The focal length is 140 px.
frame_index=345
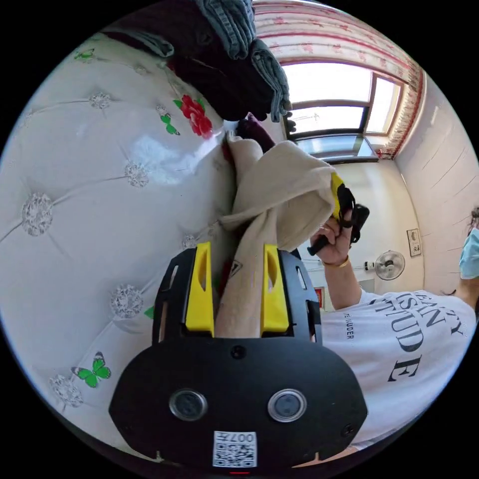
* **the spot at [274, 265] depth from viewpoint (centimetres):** 9.6
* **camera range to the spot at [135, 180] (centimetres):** 13.2
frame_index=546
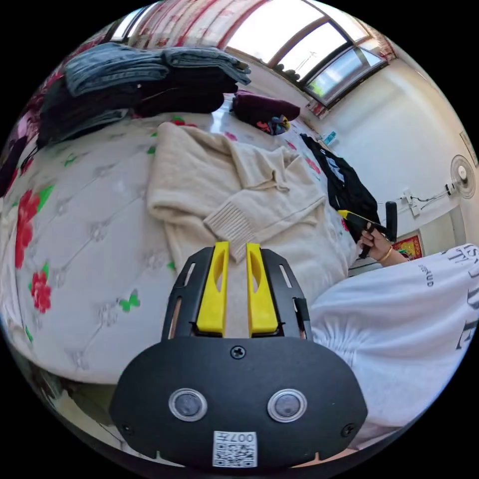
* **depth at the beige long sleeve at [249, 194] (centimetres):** 30.4
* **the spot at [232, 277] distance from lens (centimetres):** 26.9
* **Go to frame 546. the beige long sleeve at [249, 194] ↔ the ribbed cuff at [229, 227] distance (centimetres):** 9.8
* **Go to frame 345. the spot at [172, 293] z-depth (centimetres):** 7.3
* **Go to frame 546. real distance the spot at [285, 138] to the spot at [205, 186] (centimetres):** 77.0
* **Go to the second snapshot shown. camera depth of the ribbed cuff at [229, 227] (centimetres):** 26.3
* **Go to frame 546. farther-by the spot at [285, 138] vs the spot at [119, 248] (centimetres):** 52.2
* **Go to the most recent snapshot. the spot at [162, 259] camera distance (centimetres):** 21.9
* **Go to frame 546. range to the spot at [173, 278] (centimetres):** 21.7
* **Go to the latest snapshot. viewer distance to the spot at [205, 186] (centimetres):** 27.9
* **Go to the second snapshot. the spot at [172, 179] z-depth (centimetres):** 23.3
